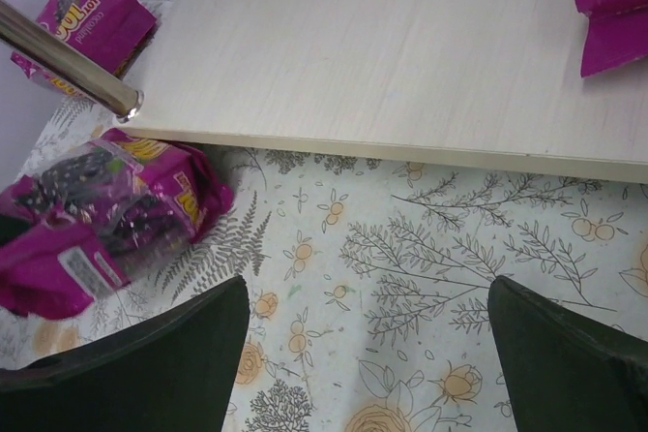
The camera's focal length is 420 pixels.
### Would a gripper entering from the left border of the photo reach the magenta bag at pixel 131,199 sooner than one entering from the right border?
Yes.

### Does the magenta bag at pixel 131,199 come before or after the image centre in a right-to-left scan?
After.

